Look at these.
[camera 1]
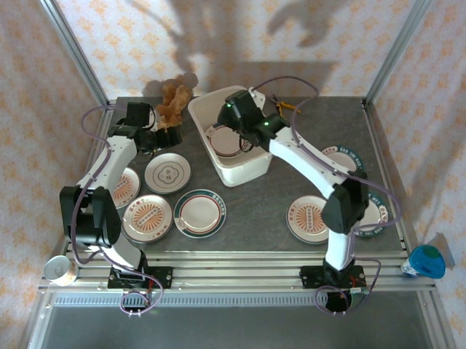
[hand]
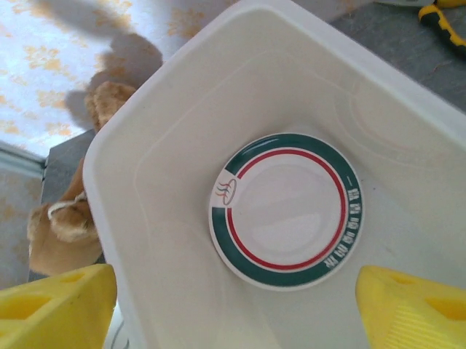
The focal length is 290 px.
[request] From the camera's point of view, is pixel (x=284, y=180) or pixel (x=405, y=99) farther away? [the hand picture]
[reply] pixel (x=284, y=180)
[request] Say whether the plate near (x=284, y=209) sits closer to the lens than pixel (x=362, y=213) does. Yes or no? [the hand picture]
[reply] no
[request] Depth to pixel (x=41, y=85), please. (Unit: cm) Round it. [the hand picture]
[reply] 47 cm
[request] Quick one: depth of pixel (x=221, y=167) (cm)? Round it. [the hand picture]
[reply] 37 cm
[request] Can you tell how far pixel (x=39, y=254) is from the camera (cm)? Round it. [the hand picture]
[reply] 39 cm
